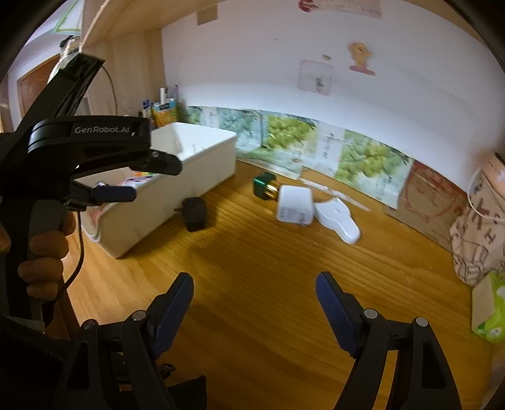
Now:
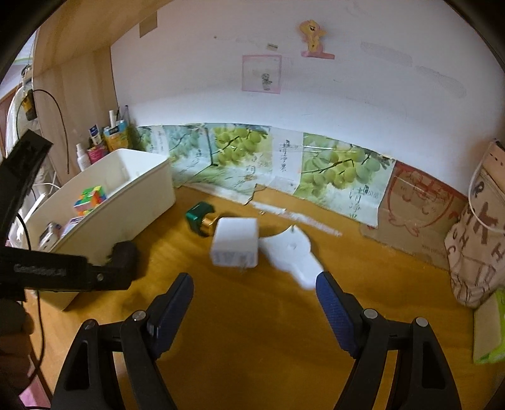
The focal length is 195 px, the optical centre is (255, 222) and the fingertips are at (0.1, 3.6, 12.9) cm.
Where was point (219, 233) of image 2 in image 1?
[283, 195]
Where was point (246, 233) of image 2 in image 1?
[304, 198]
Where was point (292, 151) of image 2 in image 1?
[334, 143]
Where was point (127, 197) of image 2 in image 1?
[199, 162]
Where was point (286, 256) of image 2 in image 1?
[333, 217]
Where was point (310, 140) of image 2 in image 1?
[349, 136]
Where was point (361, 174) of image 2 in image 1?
[386, 167]
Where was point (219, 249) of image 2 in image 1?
[285, 207]
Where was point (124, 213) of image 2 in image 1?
[194, 175]
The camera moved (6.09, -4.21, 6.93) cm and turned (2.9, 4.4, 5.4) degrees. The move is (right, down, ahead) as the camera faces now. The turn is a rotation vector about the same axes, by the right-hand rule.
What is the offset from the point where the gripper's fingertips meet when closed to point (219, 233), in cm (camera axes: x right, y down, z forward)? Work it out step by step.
Match in image 1: (283, 195)
Lens distortion: small
Corrected for the turn = (283, 195) rotated by (-2.9, -4.4, -5.4) degrees = (266, 203)
Parallax in x = 266 − 219 = 47 px
Pixels from centre = 266 − 255 = 11 px
Depth = (focal length × move right − pixels from centre × move ahead) ÷ parallax = (195 × 6.09 − 11 × 6.93) ÷ 47 = (1187.55 − 76.23) ÷ 47 = 1111.32 ÷ 47 = 23.6 cm
Right of the camera = (x − centre x) × depth ÷ focal length = (219 − 255) × 23.6 ÷ 195 = -4.4 cm
Down from the camera = (y − centre y) × depth ÷ focal length = (233 − 222) × 23.6 ÷ 195 = 1.3 cm
From the fingertips = (right, down, depth) − fingertips = (-4.4, 1.3, 23.6) − (0.1, 3.6, 12.9) = (-4.5, -2.3, 10.7) cm
Would closing now pinch that exact spot? no
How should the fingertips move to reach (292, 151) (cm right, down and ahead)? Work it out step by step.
Match in image 1: (334, 143)
Lens distortion: too large to triangulate
Estimated depth ≈ 32.3 cm
Right of the camera ≈ 6.5 cm
Down from the camera ≈ -12.6 cm
From the fingertips = (right, down, depth) − fingertips = (6.5, -12.6, 32.3) − (0.1, 3.6, 12.9) = (6.4, -16.2, 19.4) cm
Would closing now pinch that exact spot? no
